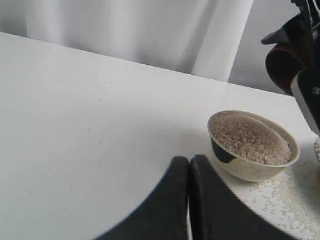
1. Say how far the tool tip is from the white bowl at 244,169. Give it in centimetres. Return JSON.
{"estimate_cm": 26.7}
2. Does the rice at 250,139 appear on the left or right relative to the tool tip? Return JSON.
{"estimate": "right"}
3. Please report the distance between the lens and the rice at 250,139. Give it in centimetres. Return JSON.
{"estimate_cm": 43.3}
